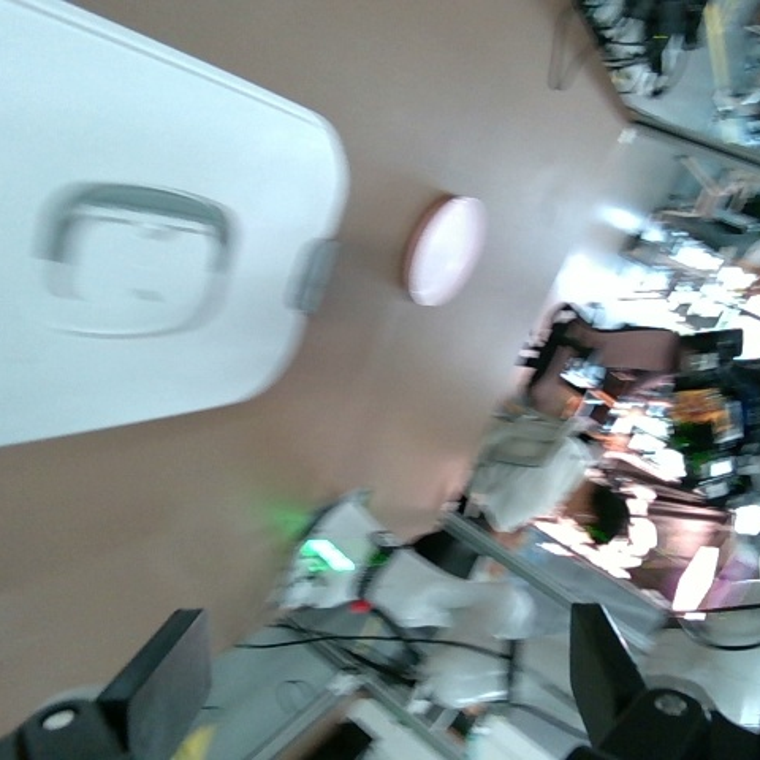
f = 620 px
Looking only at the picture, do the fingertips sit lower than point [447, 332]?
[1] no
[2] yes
2
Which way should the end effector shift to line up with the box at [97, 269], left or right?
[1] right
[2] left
2
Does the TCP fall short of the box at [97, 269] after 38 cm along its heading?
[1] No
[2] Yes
1
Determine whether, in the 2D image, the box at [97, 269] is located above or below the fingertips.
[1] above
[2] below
1
